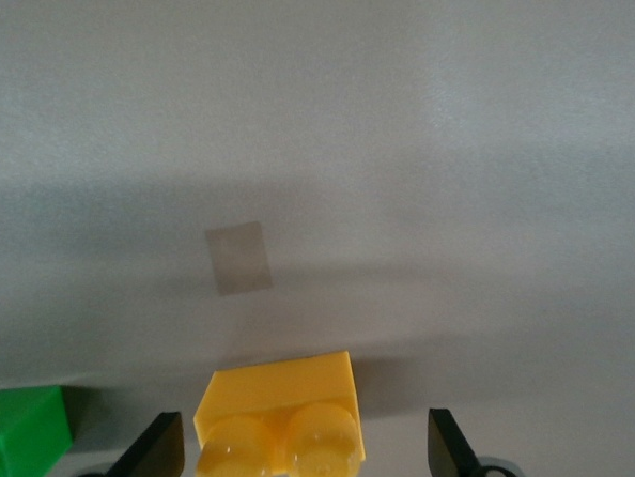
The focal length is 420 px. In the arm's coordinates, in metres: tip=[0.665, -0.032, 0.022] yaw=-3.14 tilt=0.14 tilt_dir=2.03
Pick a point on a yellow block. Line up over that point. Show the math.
Yellow block: pixel (279, 421)
Where the gripper would land: (307, 418)
Gap right in the picture: about -0.011 m
Gap up in the picture: about 0.000 m
Picture right, in the arm's axes = (cos(yaw), sin(yaw)) = (cos(-3.14), sin(-3.14)) = (-1.000, -0.002)
Picture up, in the arm's axes = (-sin(yaw), cos(yaw)) = (0.002, -1.000)
Move = gap right * picture right + gap up * picture up = -0.011 * (-1.000, -0.002) + 0.000 * (0.002, -1.000) = (0.011, 0.000) m
Target = tip + move = (0.665, -0.032) + (0.011, 0.000) = (0.676, -0.032) m
Length of the move = sqrt(0.011^2 + 0.000^2) = 0.011 m
Lined up before the move (within 0.02 m)? 0.011 < 0.02, so yes
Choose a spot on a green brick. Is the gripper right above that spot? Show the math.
Green brick: pixel (25, 437)
Where the gripper would land: (307, 418)
Gap right in the picture: about -0.113 m
Gap up in the picture: about -0.006 m
Picture right, in the arm's axes = (cos(yaw), sin(yaw)) = (cos(-3.14), sin(-3.14)) = (-1.000, -0.002)
Picture up, in the arm's axes = (-sin(yaw), cos(yaw)) = (0.002, -1.000)
Move = gap right * picture right + gap up * picture up = -0.113 * (-1.000, -0.002) + (-0.006) * (0.002, -1.000) = (0.113, 0.006) m
Target = tip + move = (0.665, -0.032) + (0.113, 0.006) = (0.778, -0.026) m
Length of the move = sqrt(0.113^2 + 0.006^2) = 0.113 m
Lined up (within 0.02 m)? 0.113 >= 0.02, so no
